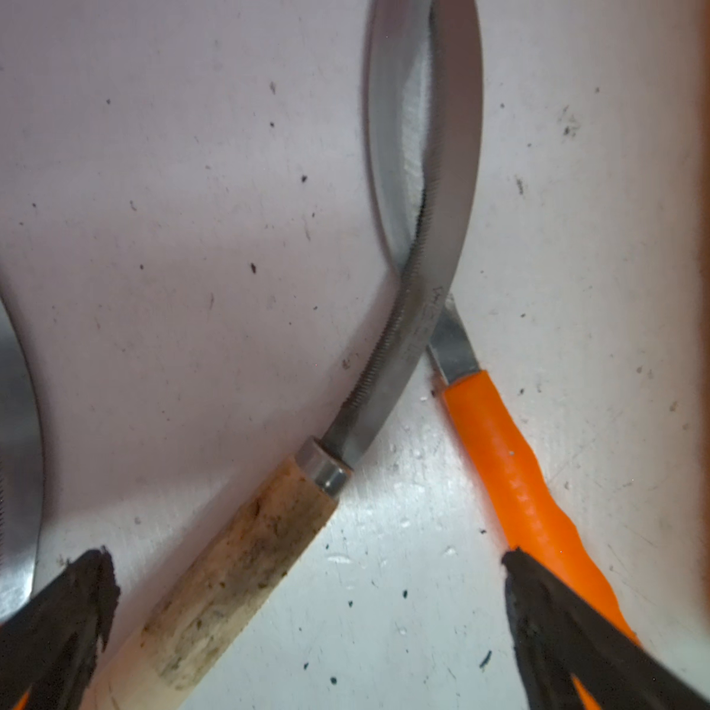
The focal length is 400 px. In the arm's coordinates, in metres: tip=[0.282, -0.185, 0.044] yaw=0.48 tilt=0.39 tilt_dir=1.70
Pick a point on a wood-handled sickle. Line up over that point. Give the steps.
Wood-handled sickle: pixel (240, 565)
Going straight down, the gripper lands at: (291, 538)
Gap right in the picture ≈ -0.014 m
Gap up in the picture ≈ -0.006 m
Picture right, in the arm's axes = (cos(yaw), sin(yaw)) = (cos(0.48), sin(0.48)) = (0.887, 0.462)
Picture up, in the arm's axes = (-sin(yaw), cos(yaw)) = (-0.462, 0.887)
Move = gap right * picture right + gap up * picture up = -0.014 * (0.887, 0.462) + (-0.006) * (-0.462, 0.887) = (-0.010, -0.012) m
Goal = tip + move = (0.282, -0.185) + (-0.010, -0.012) = (0.272, -0.197) m
Length of the move = sqrt((-0.010)^2 + (-0.012)^2) = 0.016 m
Lined up already (within 0.02 m)? 0.016 < 0.02, so yes
